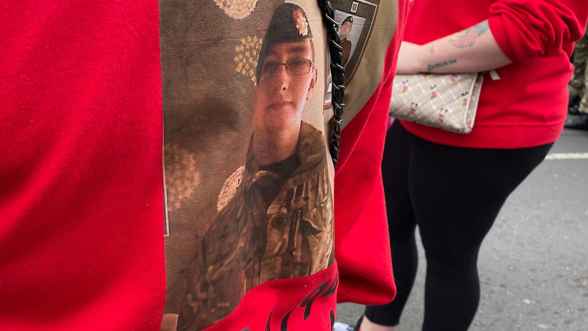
Operator: What's the camera's distance to the black leggings?
Robot: 203.7 cm.
Operator: What's the camera's distance to the rolled-up sleeve near (x=543, y=1)?
Robot: 175.4 cm.
Operator: What's the camera's distance to pixel (x=220, y=84)?
Robot: 97.3 cm.
Operator: What's the camera's distance to pixel (x=252, y=52)?
Robot: 100.5 cm.
Operator: What's the camera's distance to pixel (x=295, y=171)?
Robot: 112.5 cm.
Operator: What's the camera's distance to pixel (x=158, y=246)?
Robot: 96.0 cm.
Operator: Find the real distance, not the image one, between the black leggings near (x=444, y=219) and the rolled-up sleeve near (x=543, y=1).
Robot: 67.0 cm.
